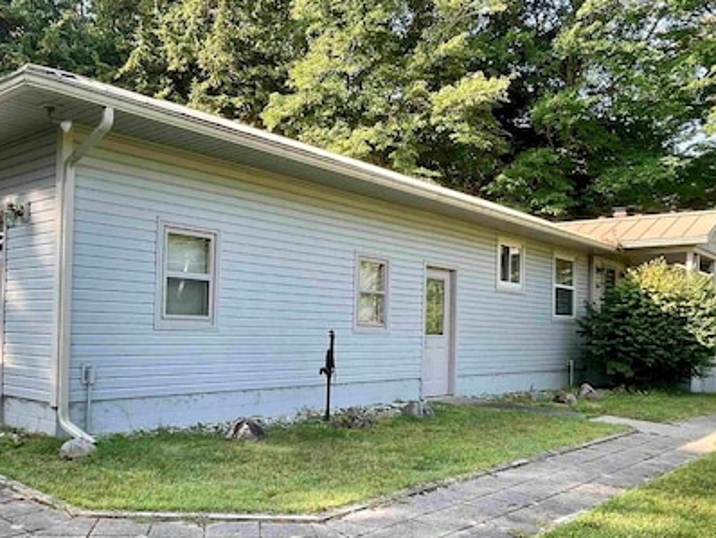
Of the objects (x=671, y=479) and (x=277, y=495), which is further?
(x=671, y=479)

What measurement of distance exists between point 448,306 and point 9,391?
6.78 metres

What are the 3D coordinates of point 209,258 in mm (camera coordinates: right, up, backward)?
(-1611, 115, -6899)

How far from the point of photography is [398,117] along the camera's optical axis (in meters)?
18.0

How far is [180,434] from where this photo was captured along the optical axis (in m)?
6.18

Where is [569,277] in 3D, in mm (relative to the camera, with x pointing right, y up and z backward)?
(4195, -217, -13746)

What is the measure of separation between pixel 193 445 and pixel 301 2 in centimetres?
1554

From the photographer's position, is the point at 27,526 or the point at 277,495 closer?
the point at 27,526

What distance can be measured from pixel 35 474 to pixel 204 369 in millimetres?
2582

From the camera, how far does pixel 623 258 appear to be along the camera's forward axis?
15216mm

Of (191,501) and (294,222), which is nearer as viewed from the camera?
(191,501)

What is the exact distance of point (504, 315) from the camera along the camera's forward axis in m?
11.7

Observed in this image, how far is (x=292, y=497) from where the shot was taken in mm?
4092

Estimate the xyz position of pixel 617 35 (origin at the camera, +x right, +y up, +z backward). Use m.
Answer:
(7.38, 6.68, -20.41)

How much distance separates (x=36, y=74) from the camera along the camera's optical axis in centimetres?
472

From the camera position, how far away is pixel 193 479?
4.40 metres

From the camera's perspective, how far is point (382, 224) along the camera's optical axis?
365 inches

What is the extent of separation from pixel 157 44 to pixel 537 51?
11.6m

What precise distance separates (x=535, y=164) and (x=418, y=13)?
18.4 ft

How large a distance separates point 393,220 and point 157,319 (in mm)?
4185

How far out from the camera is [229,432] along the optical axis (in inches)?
253

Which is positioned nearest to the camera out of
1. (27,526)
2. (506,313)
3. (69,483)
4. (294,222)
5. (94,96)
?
(27,526)

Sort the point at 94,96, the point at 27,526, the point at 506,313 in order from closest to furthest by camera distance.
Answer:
the point at 27,526, the point at 94,96, the point at 506,313
